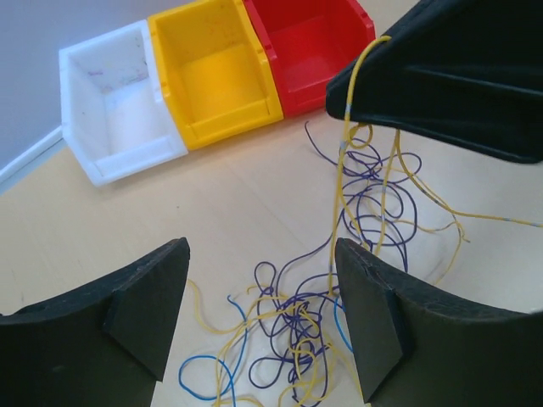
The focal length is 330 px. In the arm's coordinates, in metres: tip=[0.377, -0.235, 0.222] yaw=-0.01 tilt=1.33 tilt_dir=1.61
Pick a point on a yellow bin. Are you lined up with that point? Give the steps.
Yellow bin: pixel (219, 92)
Where the gripper would land, going straight down: (303, 309)
Gap right in the image ≈ -0.102 m
Gap up in the image ≈ 0.285 m
Image right, in the arm's axes = (cos(yaw), sin(yaw)) = (cos(-0.01), sin(-0.01)) = (1.000, -0.010)
Image up, in the arm's axes = (-sin(yaw), cos(yaw)) = (0.010, 1.000)
Move = gap right * image right + gap up * image up = -0.102 * (1.000, -0.010) + 0.285 * (0.010, 1.000) = (-0.099, 0.286) m
New position = tip + move = (0.377, -0.235) + (-0.099, 0.286) = (0.278, 0.051) m
Distance to move = sqrt((-0.099)^2 + 0.286^2) = 0.303 m
Lined up (within 0.02 m)? 0.303 >= 0.02, so no
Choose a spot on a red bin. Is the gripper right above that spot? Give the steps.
Red bin: pixel (311, 38)
Where the gripper would land, going straight down: (303, 309)
Gap right in the image ≈ 0.028 m
Gap up in the image ≈ 0.361 m
Image right, in the arm's axes = (cos(yaw), sin(yaw)) = (cos(-0.01), sin(-0.01)) = (1.000, -0.010)
Image up, in the arm's axes = (-sin(yaw), cos(yaw)) = (0.010, 1.000)
Move = gap right * image right + gap up * image up = 0.028 * (1.000, -0.010) + 0.361 * (0.010, 1.000) = (0.032, 0.361) m
New position = tip + move = (0.377, -0.235) + (0.032, 0.361) = (0.409, 0.126) m
Distance to move = sqrt(0.032^2 + 0.361^2) = 0.362 m
Lined up (within 0.02 m)? 0.362 >= 0.02, so no
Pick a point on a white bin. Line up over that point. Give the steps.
White bin: pixel (120, 131)
Where the gripper would land, going straight down: (303, 309)
Gap right in the image ≈ -0.242 m
Gap up in the image ≈ 0.241 m
Image right, in the arm's axes = (cos(yaw), sin(yaw)) = (cos(-0.01), sin(-0.01)) = (1.000, -0.010)
Image up, in the arm's axes = (-sin(yaw), cos(yaw)) = (0.010, 1.000)
Move = gap right * image right + gap up * image up = -0.242 * (1.000, -0.010) + 0.241 * (0.010, 1.000) = (-0.240, 0.243) m
New position = tip + move = (0.377, -0.235) + (-0.240, 0.243) = (0.137, 0.008) m
Distance to move = sqrt((-0.240)^2 + 0.243^2) = 0.342 m
Lined up before the move (within 0.02 m)? 0.342 >= 0.02, so no
